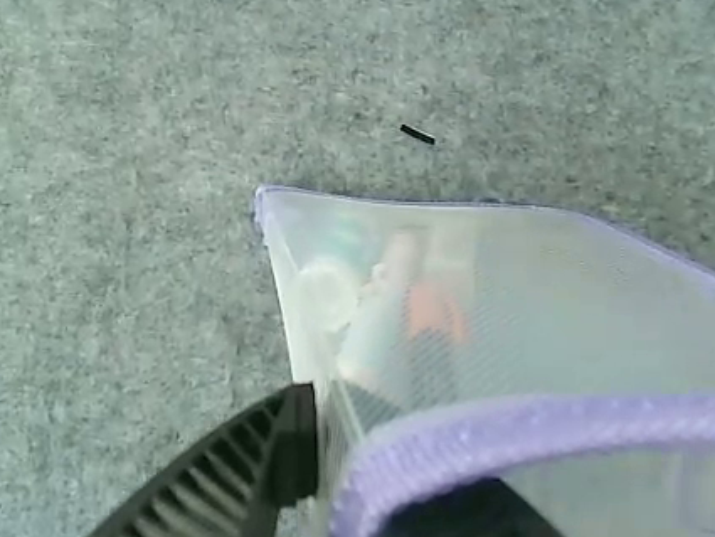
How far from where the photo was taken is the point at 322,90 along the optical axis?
12.17 inches

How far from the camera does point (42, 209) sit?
294mm

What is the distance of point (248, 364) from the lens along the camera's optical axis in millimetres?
286

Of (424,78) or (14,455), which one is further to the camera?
(424,78)

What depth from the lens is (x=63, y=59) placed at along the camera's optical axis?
1.006 feet

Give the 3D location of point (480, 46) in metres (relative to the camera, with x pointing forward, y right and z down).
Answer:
(0.316, 0.051, -0.092)

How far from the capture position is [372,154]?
0.30 metres

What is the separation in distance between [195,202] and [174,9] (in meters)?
0.08

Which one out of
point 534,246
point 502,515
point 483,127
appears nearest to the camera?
point 502,515

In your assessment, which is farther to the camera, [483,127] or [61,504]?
[483,127]

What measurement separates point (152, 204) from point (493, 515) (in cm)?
22.3

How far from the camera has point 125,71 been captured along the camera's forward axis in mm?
307

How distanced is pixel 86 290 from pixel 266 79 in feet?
0.36

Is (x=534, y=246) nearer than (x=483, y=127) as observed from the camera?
Yes

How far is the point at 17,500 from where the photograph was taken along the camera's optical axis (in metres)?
0.27

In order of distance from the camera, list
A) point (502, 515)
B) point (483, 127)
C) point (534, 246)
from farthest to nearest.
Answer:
point (483, 127) → point (534, 246) → point (502, 515)

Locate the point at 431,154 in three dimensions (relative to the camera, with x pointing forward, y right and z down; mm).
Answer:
(306, 30, -46)

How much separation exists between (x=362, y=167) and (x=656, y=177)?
119 mm

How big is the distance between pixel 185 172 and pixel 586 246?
155mm

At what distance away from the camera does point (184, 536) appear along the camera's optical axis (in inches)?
3.87

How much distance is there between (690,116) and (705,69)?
22mm

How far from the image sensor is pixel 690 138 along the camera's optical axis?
31.2 centimetres

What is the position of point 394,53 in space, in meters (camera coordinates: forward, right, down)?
(0.314, 0.015, -0.088)
